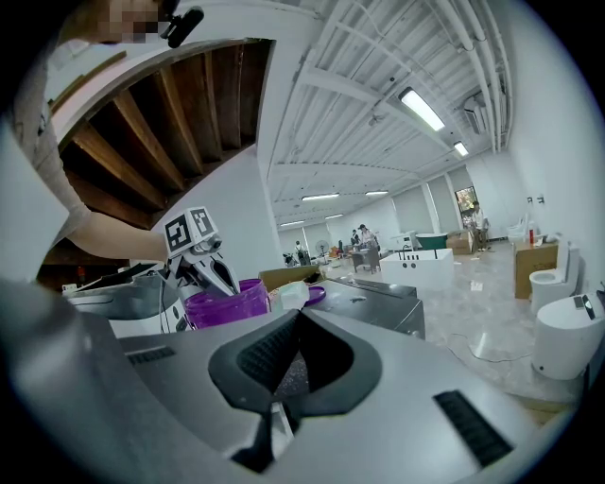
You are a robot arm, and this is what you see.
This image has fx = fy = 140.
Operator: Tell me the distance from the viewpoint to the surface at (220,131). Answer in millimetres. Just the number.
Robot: 1139
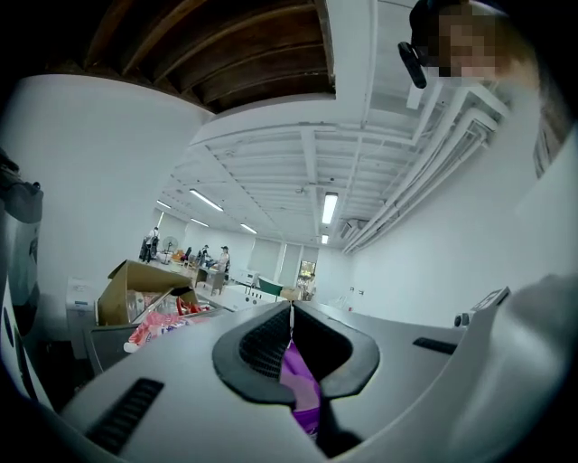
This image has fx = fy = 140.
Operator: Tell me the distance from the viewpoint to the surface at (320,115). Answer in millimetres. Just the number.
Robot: 928
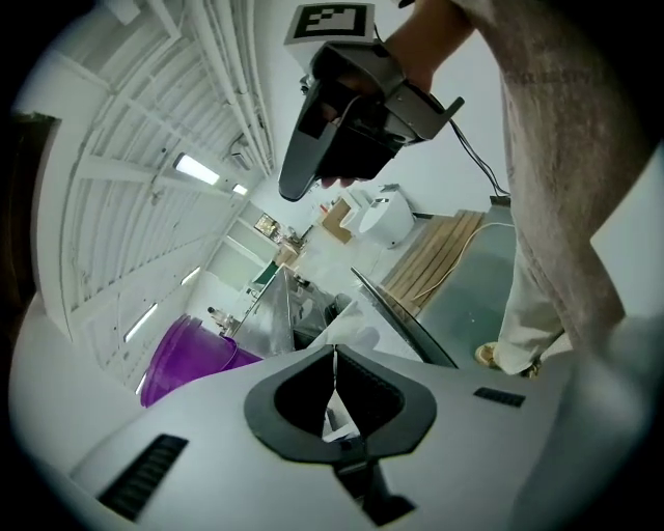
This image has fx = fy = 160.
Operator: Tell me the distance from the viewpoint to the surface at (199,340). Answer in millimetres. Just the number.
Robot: 167
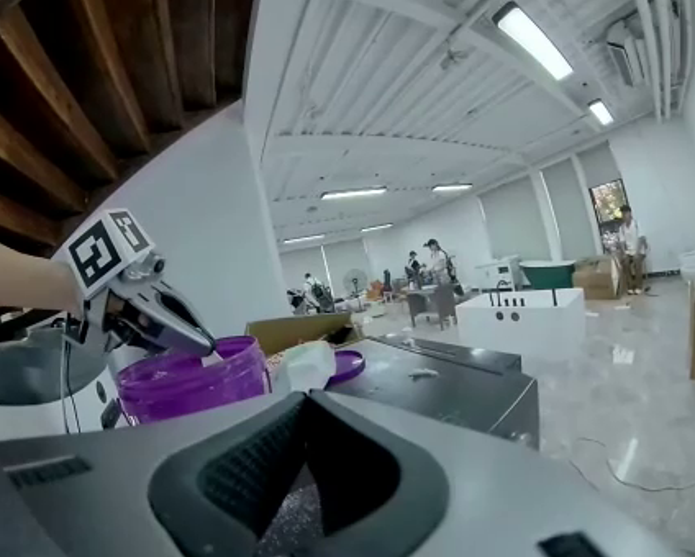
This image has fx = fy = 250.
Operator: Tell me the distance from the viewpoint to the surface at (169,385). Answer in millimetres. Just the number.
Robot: 167
